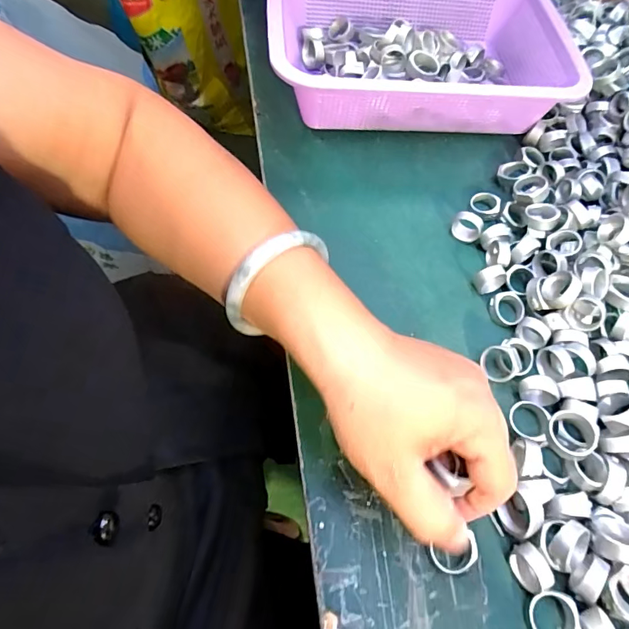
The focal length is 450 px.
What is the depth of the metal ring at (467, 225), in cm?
35.5
